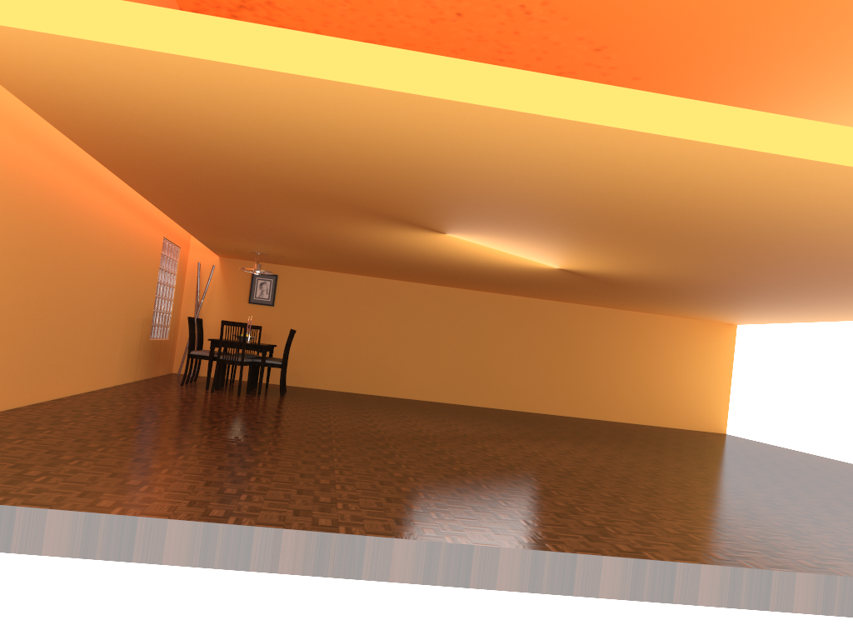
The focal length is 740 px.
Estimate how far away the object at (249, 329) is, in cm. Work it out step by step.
Opposite edges: (250, 316), (248, 343)
Real size ≈ 32.3 cm
Size in pixels = √((250 − 248)² + (343 − 316)²) = 27 px
Depth = focal length × real size / size in pixels = 740 × 32.3 / 27 = 885.3 cm
